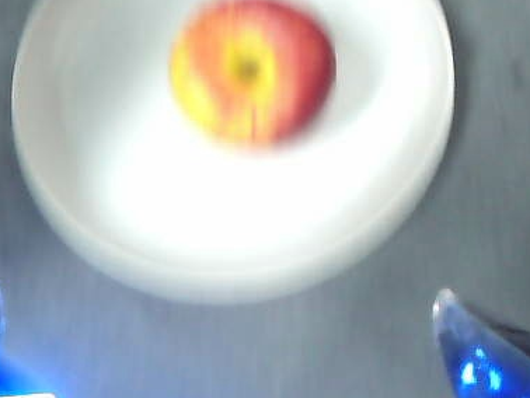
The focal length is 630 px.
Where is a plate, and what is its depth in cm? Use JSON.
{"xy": [181, 215], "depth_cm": 30.0}
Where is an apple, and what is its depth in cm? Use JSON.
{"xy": [254, 60], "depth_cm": 24.3}
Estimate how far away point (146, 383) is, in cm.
29.1
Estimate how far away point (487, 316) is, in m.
0.09
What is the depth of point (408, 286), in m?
0.28
